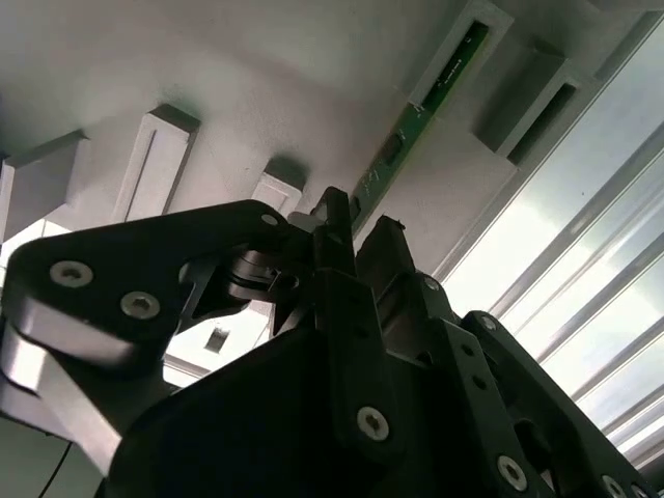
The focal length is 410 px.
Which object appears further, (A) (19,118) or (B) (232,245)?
(A) (19,118)

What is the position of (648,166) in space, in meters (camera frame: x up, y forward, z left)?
(0.034, 0.173, -0.136)

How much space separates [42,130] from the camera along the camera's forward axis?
0.539 ft

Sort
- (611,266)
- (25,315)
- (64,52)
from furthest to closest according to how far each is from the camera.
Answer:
(611,266) → (64,52) → (25,315)

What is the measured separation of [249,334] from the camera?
8.86 inches

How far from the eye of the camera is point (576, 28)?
142 millimetres

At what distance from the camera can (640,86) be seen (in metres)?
0.158

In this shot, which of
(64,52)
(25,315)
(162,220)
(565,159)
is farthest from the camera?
(565,159)

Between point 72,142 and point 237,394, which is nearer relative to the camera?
point 237,394

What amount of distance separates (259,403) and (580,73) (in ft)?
0.443

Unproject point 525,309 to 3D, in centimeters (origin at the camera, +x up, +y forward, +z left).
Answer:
(-3.3, 21.1, -10.1)

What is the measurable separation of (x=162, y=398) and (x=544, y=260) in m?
0.186

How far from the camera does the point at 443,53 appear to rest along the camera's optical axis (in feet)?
0.417

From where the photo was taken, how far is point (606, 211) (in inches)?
7.21

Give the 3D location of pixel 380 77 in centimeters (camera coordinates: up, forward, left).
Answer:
(6.2, 15.1, -1.8)

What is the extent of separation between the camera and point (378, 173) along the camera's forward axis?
6.20 inches

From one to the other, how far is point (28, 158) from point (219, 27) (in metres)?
0.080

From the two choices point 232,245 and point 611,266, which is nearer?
point 232,245

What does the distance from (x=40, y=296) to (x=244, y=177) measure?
113 mm

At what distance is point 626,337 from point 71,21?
0.955 feet

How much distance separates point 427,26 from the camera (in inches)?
5.63

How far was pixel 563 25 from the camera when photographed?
0.141m

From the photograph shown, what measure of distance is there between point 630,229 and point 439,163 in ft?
0.327
